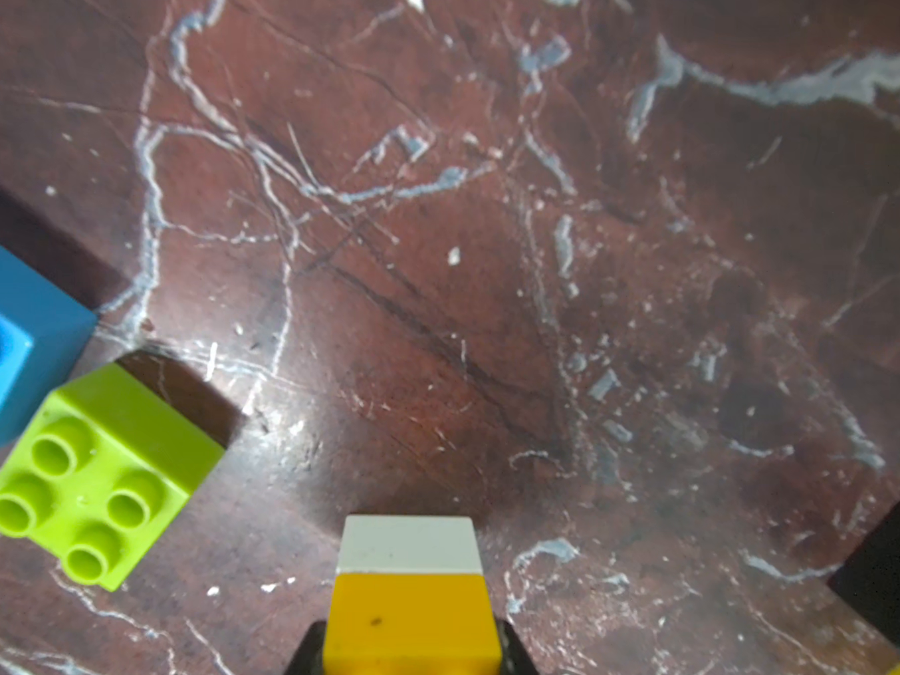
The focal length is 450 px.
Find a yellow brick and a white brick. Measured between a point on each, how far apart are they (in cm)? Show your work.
Yellow brick: at (411, 602), depth ≈ 8.9 cm
White brick: at (409, 544), depth ≈ 10.4 cm
Offset in the image plane ≈ 0.6 cm
Depth offset = 10.4 - 8.9 = 1.5 cm
Total distance = √(offset in the image plane² + depth offset²) = √(0.6² + 1.5²) = 1.6 cm
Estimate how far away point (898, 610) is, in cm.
10.6
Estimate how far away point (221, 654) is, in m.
0.129
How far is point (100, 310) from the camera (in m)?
0.099
